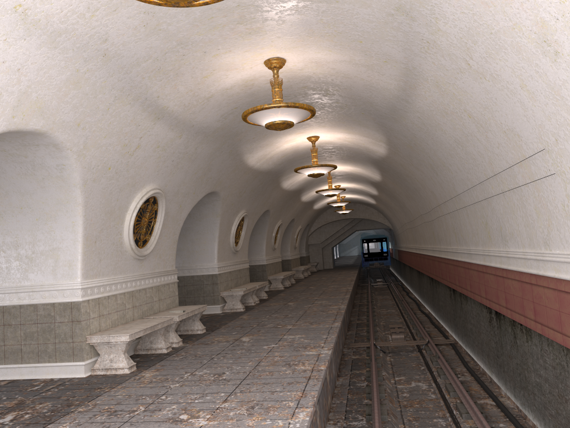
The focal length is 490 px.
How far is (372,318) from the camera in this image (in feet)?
51.5

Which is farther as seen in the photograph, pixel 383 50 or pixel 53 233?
pixel 53 233

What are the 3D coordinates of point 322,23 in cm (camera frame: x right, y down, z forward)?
(42, -213, 551)

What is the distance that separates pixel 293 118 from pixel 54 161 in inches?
118

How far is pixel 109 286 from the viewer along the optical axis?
7.20 metres

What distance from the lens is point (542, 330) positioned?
5.50 metres

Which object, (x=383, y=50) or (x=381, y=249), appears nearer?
(x=383, y=50)

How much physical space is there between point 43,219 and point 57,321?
135 centimetres

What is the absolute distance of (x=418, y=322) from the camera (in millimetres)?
13529

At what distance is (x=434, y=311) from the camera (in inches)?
621

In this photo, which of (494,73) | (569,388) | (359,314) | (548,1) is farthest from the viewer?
(359,314)

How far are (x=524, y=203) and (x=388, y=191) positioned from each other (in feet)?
40.9

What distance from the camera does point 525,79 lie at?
4091 millimetres

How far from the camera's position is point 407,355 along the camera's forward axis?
1125 cm

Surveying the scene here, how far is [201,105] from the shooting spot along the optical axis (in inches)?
290

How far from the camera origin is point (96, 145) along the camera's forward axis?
6095 millimetres

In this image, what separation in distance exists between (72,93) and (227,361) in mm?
3871

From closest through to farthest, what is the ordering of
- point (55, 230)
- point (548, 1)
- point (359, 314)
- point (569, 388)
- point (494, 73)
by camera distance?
1. point (548, 1)
2. point (494, 73)
3. point (569, 388)
4. point (55, 230)
5. point (359, 314)

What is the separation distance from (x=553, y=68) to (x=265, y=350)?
5268mm

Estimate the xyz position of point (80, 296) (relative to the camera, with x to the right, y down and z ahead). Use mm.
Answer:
(-2671, 1075, 6462)

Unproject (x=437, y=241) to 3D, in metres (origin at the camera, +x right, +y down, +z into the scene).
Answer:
(3.98, 0.72, 12.86)

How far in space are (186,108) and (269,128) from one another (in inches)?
54.5

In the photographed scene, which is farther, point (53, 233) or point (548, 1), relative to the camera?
point (53, 233)
